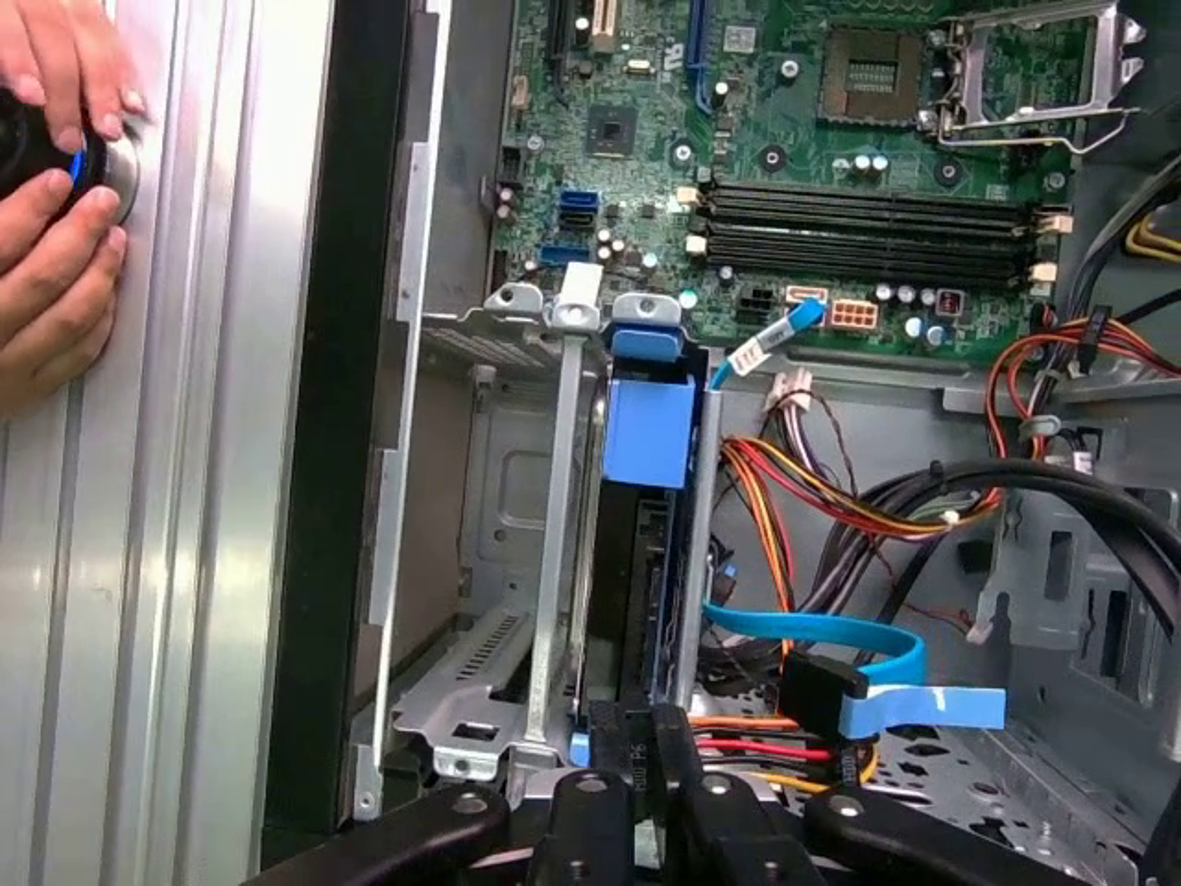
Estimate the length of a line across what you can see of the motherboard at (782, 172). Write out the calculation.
Physical size ≈ 24.6 cm
Edge pixels: (500, 159), (1069, 186)
Apparent size = √((1069 − 500)² + (186 − 159)²) = 570 px
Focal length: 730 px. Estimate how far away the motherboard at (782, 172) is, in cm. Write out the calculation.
Depth = focal length × physical size ÷ apparent size = 730 × 24.6 ÷ 570 = 31.5 cm
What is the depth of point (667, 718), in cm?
13.7
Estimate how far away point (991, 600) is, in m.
0.28
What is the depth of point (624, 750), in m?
0.13
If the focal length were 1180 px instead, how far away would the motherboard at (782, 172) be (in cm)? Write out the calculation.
Depth = focal length × physical size ÷ apparent size = 1180 × 24.6 ÷ 570 = 50.9 cm
